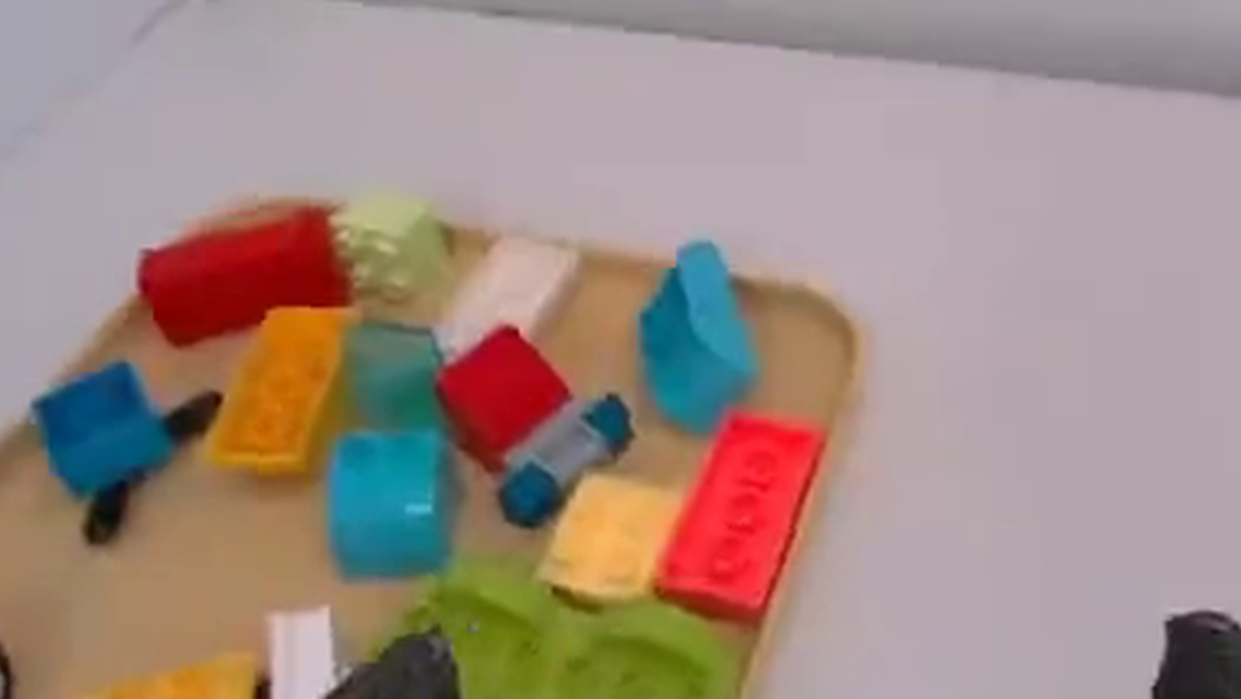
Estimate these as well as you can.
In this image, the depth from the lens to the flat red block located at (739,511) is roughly 15.0 in.
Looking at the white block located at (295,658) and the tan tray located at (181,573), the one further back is the tan tray.
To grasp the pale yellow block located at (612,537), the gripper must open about 1.3 in.
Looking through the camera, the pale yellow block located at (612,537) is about 14.4 in away.
